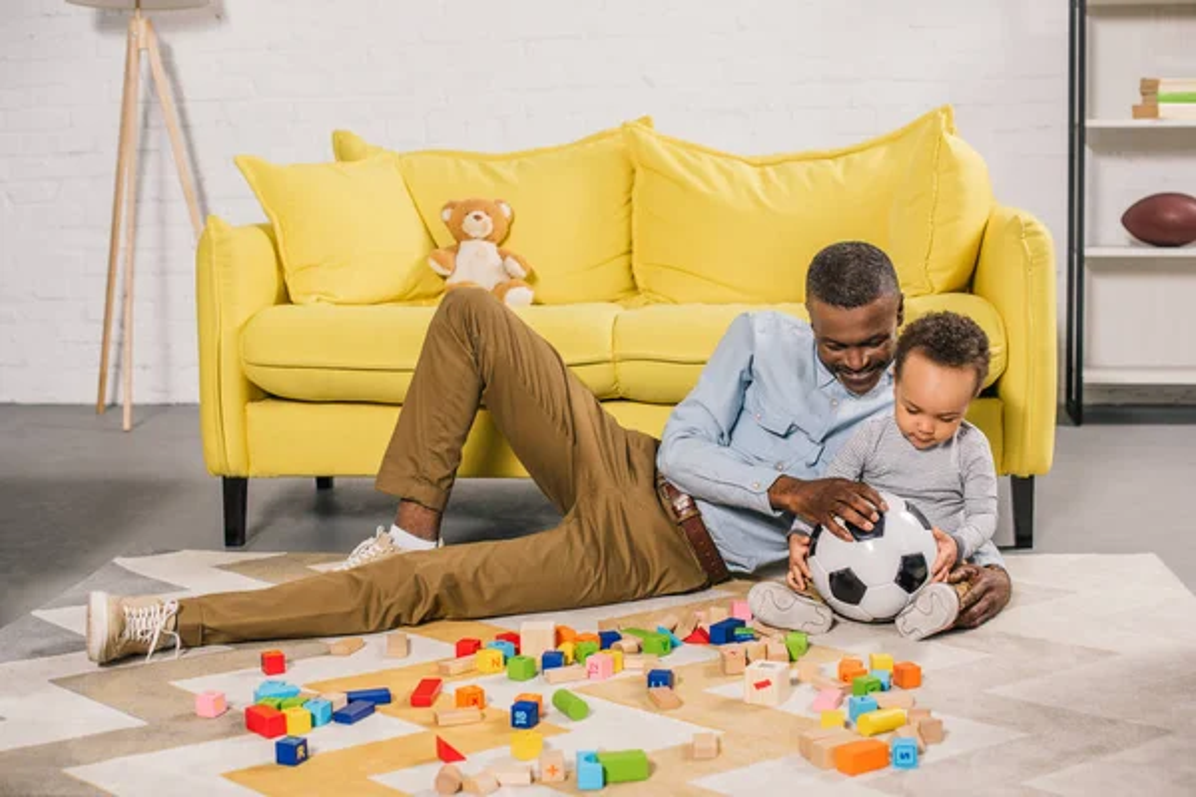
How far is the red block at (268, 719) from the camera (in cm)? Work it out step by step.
Edges: (244, 721), (285, 721)
Physical size ≈ 5.7 cm
Size in the image = 285 − 244 = 41 px
Focal length ≈ 1500 px
Distance from the camera = focal length × physical size / size in the image = 1500 × 5.7 / 41 = 208.5 cm
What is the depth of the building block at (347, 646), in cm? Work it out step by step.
Edges: (329, 650), (365, 642)
Physical size ≈ 6.2 cm
Size in the image = √((365 − 329)² + (650 − 642)²) = 37 px
Distance from the camera = focal length × physical size / size in the image = 1500 × 6.2 / 37 = 251.4 cm
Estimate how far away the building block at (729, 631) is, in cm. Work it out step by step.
Edges: (709, 634), (745, 626)
Physical size ≈ 6.4 cm
Size in the image = √((745 − 709)² + (634 − 626)²) = 37 px
Distance from the camera = focal length × physical size / size in the image = 1500 × 6.4 / 37 = 259.5 cm
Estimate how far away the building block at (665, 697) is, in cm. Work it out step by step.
Edges: (648, 699), (681, 699)
Physical size ≈ 4.8 cm
Size in the image = 681 − 648 = 33 px
Distance from the camera = focal length × physical size / size in the image = 1500 × 4.8 / 33 = 218.2 cm
